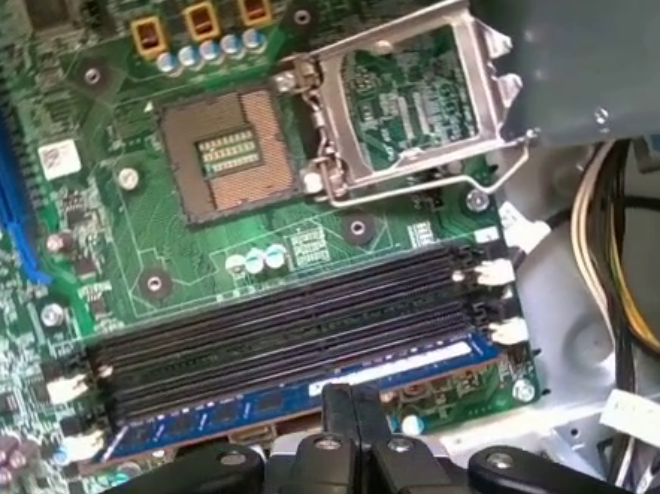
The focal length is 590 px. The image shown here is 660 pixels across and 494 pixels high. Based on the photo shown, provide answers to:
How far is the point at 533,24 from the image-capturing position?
6.41 inches

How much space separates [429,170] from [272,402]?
0.094 metres

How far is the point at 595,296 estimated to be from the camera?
0.225 meters

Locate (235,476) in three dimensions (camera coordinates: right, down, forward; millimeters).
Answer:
(-17, 41, 105)

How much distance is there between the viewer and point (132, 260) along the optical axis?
0.208m

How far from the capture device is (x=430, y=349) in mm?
199

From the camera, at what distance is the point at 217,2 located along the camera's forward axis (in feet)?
0.651

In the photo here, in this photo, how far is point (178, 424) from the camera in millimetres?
196

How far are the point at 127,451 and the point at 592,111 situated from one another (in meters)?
0.167

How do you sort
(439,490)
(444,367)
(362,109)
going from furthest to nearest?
(362,109), (444,367), (439,490)

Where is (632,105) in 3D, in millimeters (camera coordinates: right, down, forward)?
(65, -31, 129)

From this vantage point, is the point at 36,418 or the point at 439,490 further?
the point at 36,418

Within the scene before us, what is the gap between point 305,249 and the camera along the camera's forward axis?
0.210 meters

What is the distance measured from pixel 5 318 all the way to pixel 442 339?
15.7 cm

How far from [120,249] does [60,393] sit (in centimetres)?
5.2

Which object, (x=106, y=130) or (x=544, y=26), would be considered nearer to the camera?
(x=544, y=26)

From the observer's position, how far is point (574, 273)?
0.225 m

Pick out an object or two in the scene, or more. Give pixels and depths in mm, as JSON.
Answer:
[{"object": "ram", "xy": [278, 403], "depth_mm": 195}]
